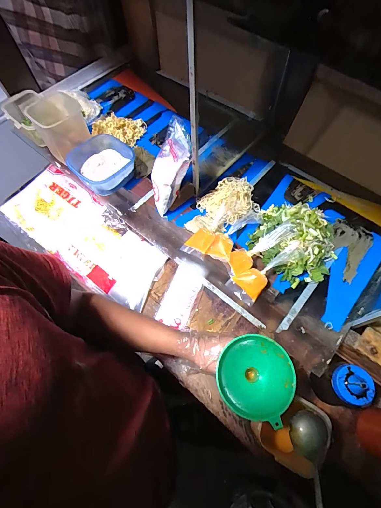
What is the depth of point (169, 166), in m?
0.463
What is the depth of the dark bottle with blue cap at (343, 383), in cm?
45.9
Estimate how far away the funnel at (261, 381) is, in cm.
42.5
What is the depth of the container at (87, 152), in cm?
56.8
